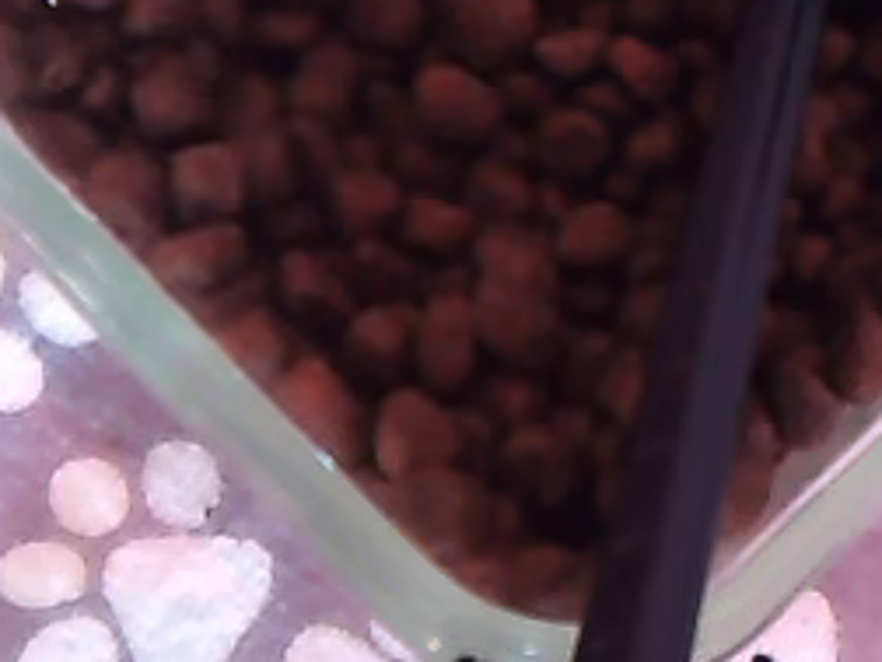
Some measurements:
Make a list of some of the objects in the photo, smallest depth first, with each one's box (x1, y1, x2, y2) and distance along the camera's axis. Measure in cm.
- brown kibble piece: [273, 354, 368, 466]; 14.8 cm
- brown kibble piece: [374, 389, 458, 480]; 14.8 cm
- brown kibble piece: [413, 294, 476, 396]; 16.0 cm
- brown kibble piece: [147, 224, 252, 301]; 16.2 cm
- brown kibble piece: [168, 144, 245, 224]; 16.3 cm
- brown kibble piece: [560, 203, 637, 270]; 17.1 cm
- brown kibble piece: [413, 63, 504, 144]; 17.8 cm

